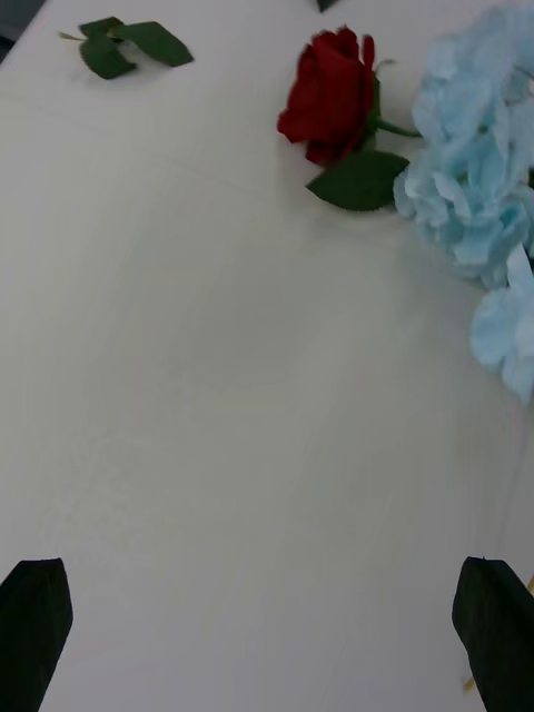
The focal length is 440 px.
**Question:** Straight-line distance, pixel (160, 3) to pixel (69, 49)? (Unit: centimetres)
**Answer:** 9.8 centimetres.

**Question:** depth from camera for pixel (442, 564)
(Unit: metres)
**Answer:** 0.277 metres.

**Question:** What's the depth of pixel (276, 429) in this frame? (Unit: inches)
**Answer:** 12.1 inches.

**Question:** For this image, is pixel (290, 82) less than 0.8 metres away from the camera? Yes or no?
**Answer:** Yes.

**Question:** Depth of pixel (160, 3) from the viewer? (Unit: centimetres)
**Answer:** 41.4 centimetres.

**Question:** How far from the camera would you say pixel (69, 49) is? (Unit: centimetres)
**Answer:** 41.3 centimetres.

